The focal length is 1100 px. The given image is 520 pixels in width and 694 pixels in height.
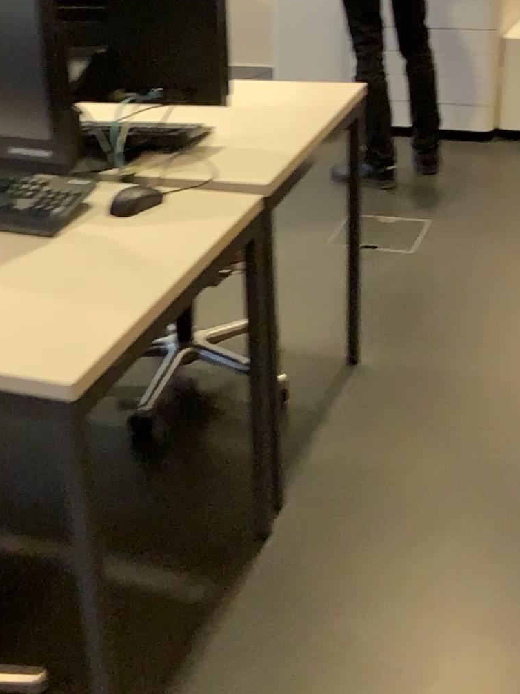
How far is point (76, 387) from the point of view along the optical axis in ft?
4.58

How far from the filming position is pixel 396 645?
6.51ft

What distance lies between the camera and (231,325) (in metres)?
3.08

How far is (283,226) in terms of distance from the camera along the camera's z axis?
376cm

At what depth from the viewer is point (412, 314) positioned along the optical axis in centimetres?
311

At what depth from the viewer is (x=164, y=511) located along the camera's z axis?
7.67 feet

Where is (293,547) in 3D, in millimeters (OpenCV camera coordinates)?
(66, 400, 2236)

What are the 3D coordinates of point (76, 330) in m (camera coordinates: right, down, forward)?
(-0.25, -0.02, 1.51)

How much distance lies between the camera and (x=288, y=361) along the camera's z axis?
2889 mm

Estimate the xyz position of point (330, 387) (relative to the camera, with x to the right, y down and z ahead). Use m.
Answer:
(0.17, 0.10, 2.78)

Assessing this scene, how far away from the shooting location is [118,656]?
196 cm

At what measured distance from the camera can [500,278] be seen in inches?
130

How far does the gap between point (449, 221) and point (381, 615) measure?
1938 millimetres

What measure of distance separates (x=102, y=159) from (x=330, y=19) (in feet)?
8.95
